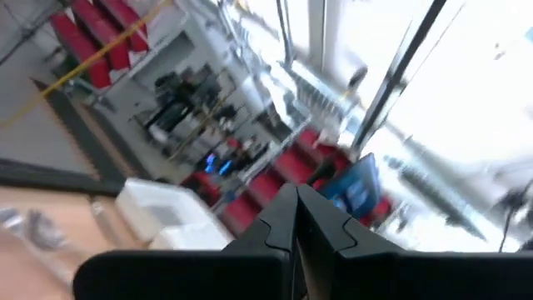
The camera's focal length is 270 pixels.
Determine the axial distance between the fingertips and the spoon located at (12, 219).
Something like 17.0 cm.
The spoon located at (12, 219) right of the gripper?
no
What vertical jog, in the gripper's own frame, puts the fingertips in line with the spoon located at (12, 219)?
Move the gripper 12.5 cm down.
